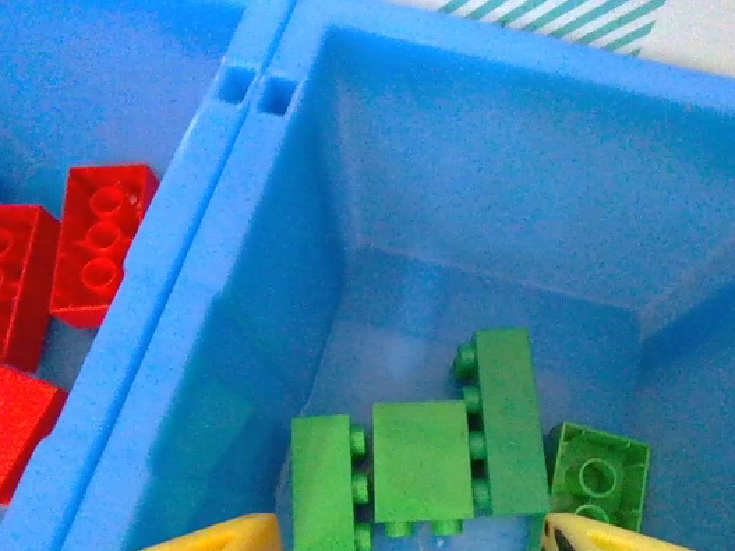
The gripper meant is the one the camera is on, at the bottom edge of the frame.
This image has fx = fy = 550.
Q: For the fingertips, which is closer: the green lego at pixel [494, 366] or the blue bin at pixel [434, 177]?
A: The green lego.
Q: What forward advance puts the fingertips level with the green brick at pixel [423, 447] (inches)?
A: 3.1 inches.
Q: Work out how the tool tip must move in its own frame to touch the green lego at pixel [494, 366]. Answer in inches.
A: Right by 1.2 inches, down by 0.9 inches and forward by 4.0 inches.
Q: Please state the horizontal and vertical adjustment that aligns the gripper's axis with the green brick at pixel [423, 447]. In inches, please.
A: Right by 0.2 inches and down by 1.6 inches.
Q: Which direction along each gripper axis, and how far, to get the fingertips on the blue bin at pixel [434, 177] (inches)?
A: Right by 0.3 inches, up by 1.5 inches and forward by 4.9 inches.
